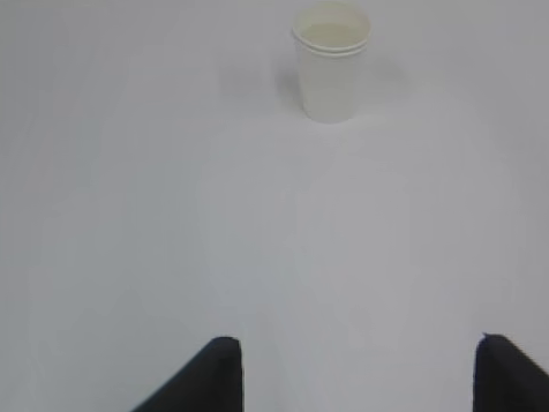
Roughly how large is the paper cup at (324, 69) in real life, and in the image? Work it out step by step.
Actual size ~ 10.8 cm
Endpoints: (316, 121), (335, 0)
Size in pixels = sqrt((335 - 316)**2 + (121 - 0)**2) = 122 px
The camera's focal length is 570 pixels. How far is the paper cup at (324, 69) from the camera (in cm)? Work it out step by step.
Depth = focal length * actual size / size in pixels = 570 * 10.8 / 122 = 50.5 cm
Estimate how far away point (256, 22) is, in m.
0.636
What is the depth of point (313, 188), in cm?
48.0
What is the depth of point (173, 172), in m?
0.486
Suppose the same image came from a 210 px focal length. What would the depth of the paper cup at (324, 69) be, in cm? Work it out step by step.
Depth = focal length * actual size / size in pixels = 210 * 10.8 / 122 = 18.6 cm
